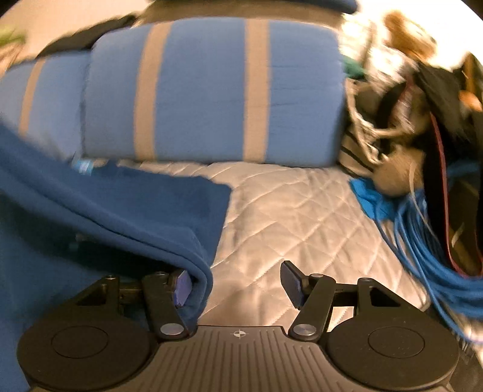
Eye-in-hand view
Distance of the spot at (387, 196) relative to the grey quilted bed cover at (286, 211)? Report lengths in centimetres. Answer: 19.0
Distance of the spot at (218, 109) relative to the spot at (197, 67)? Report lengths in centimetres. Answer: 9.4
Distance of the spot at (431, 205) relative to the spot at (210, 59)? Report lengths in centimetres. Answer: 43.8
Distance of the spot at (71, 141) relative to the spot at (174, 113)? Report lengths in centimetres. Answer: 26.5
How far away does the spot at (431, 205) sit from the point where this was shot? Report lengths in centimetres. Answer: 24.1
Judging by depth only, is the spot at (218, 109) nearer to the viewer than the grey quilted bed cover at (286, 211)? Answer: no
